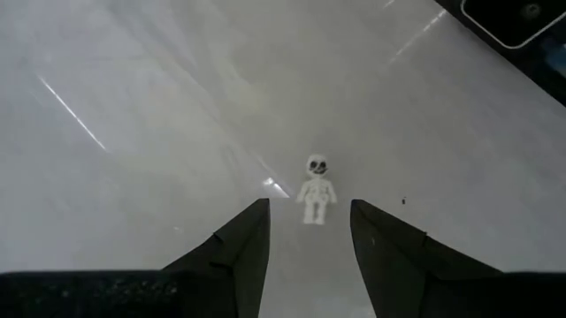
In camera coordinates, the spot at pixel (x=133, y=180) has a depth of 14.6 cm.
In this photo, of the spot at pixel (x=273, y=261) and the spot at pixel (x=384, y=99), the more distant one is the spot at pixel (x=384, y=99).
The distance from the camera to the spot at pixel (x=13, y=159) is 14.4 cm.
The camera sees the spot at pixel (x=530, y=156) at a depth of 16.4 cm.
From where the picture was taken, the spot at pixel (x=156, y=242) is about 14.1 cm away.
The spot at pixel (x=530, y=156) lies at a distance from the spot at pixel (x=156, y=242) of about 21.1 cm.
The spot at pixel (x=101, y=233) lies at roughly 14.0 cm from the camera.
